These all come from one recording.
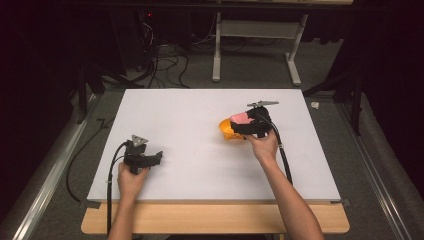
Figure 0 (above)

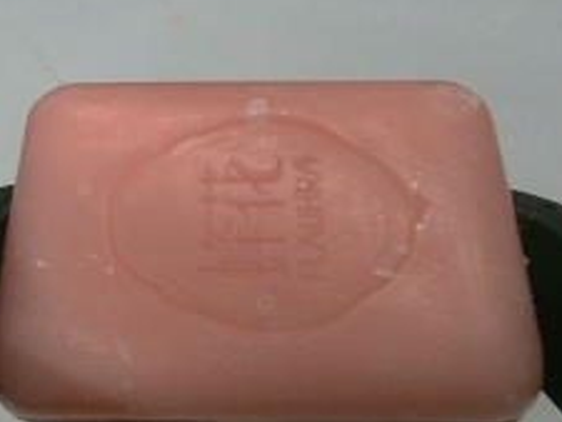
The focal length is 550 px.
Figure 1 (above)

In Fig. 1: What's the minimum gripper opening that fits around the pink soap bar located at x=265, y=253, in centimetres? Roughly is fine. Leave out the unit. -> 5
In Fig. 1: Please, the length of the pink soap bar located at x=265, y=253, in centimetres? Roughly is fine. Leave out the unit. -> 7
